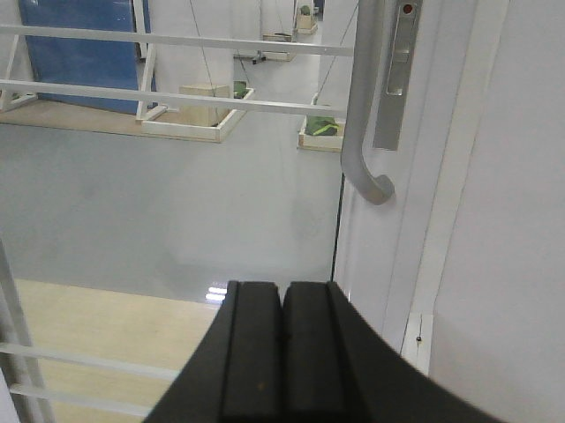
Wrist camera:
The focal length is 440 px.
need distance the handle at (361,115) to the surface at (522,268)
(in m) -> 0.291 m.
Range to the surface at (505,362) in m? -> 0.609 m.
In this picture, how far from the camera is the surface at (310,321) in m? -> 0.097 m.
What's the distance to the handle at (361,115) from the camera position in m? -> 0.453 m.
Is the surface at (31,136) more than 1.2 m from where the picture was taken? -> No.
